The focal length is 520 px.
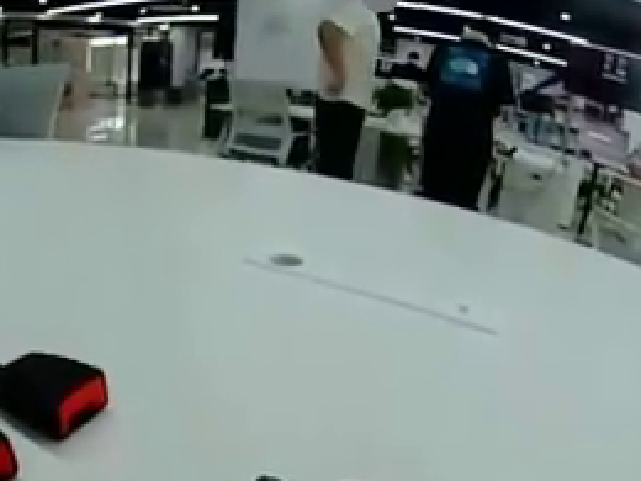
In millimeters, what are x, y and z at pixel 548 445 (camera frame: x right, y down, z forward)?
(198, 154, 382)

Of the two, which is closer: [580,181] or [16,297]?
[16,297]

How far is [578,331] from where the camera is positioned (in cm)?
65.1

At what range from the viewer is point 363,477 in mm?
311

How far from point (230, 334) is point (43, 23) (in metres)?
6.90

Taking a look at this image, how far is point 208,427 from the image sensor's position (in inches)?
13.05

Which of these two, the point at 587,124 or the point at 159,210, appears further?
the point at 587,124

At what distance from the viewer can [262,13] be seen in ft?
16.84

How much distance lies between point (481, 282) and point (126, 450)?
595mm

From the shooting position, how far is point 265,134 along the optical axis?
3.22m

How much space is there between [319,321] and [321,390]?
0.431 feet

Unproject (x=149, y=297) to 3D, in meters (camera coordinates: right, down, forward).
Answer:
(-0.178, 0.057, 0.522)

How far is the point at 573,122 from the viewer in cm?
420.4

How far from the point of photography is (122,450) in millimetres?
291

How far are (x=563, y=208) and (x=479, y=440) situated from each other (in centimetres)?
334.4

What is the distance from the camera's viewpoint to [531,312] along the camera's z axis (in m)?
0.68

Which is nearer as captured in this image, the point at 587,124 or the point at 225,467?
the point at 225,467

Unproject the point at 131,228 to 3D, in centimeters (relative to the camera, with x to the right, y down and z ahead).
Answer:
(-27.8, -2.4, 74.6)

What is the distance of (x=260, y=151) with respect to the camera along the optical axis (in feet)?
10.40

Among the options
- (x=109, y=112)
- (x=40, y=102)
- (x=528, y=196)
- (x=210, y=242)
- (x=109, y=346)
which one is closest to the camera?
(x=109, y=346)

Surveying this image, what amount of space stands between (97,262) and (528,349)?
0.52 m

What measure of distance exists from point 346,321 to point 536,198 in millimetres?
3090

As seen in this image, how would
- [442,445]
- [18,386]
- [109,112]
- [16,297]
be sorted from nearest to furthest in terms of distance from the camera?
[18,386] < [442,445] < [16,297] < [109,112]
